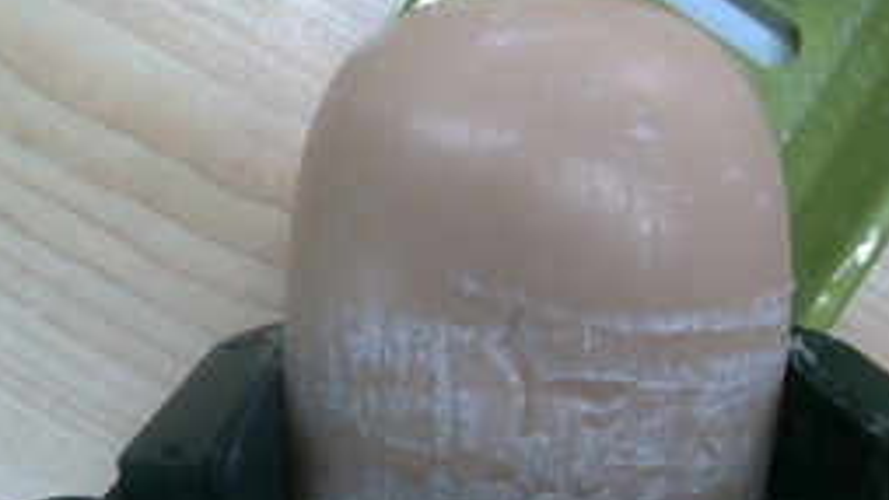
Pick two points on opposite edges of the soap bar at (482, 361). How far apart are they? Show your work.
Actual size ≈ 5.4 cm
Edge pixels: (285, 361), (782, 361)
Apparent size = 782 − 285 = 497 px
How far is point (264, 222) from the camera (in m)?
0.157
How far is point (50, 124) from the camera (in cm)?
15.4
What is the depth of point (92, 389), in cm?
16.5
